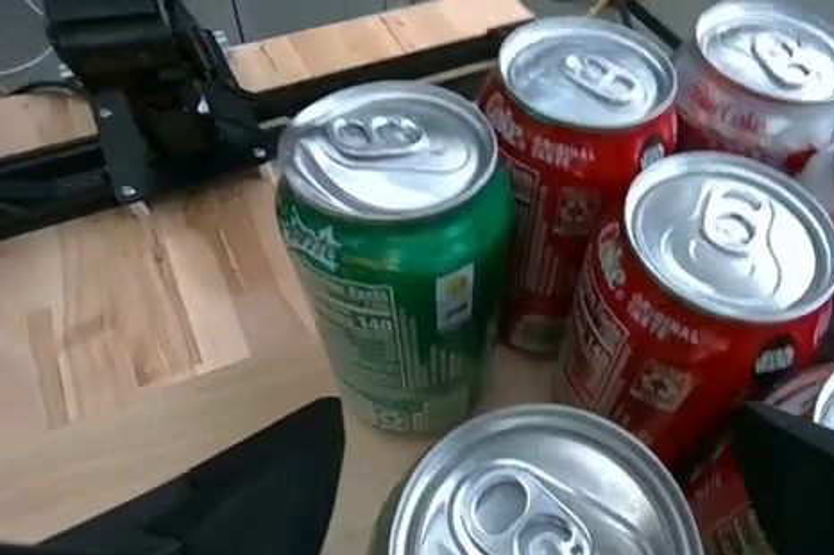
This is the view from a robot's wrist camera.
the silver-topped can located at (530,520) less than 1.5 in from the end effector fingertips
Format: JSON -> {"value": true}
